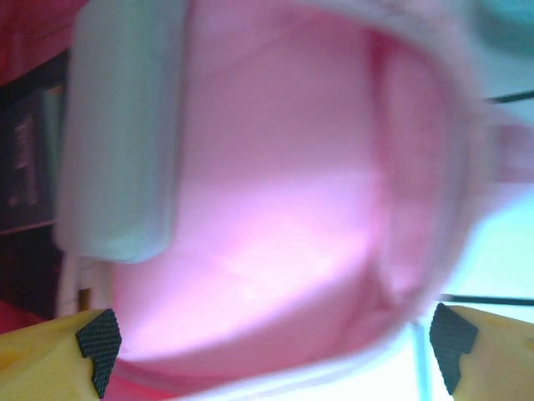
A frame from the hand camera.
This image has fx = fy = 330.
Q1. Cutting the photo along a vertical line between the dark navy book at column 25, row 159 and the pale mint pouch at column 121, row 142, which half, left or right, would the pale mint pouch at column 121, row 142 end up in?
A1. Right

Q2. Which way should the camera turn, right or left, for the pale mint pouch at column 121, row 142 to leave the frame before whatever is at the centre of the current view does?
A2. Right

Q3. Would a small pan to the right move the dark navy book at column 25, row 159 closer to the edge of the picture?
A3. Yes

